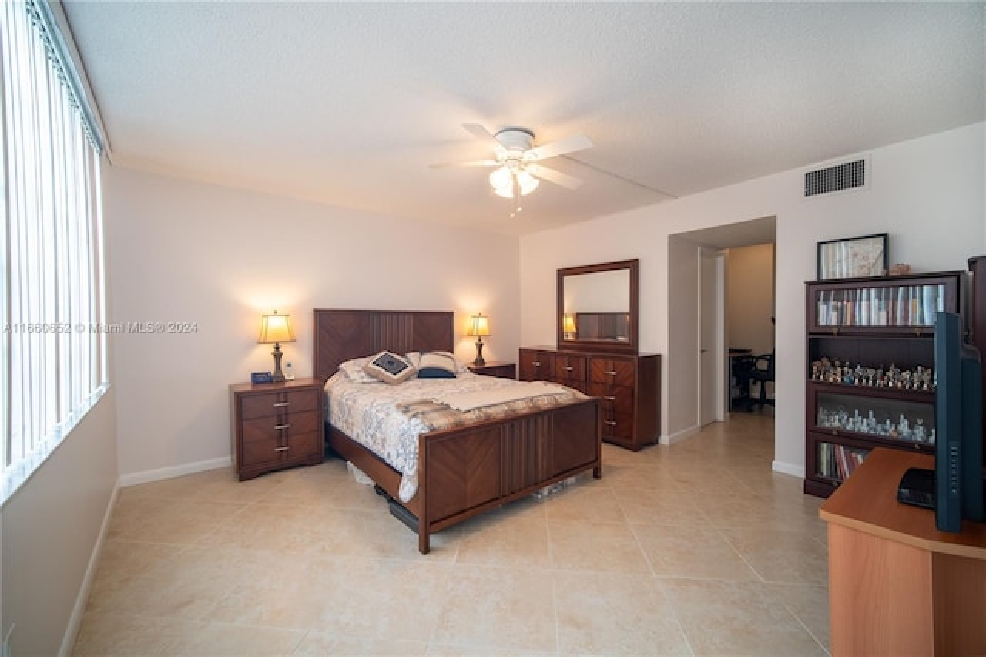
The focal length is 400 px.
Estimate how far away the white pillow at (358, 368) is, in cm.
412.1
